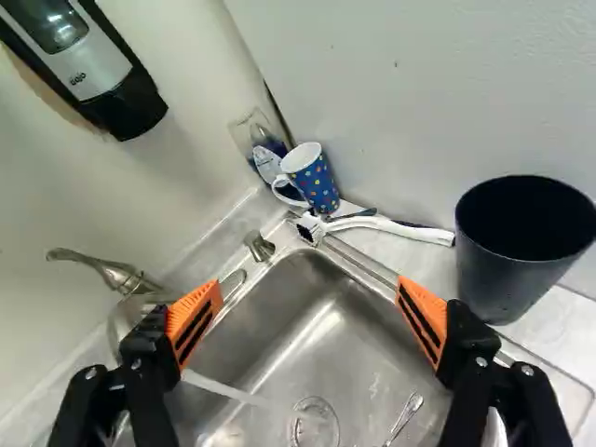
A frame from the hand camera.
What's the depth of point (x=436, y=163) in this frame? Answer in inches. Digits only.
10.8
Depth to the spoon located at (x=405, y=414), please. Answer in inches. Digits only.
15.8
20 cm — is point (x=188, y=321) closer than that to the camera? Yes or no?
yes
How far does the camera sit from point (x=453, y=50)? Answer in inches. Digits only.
7.1
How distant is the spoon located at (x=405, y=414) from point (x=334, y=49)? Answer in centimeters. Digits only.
58.7
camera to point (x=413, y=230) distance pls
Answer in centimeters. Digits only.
36.7
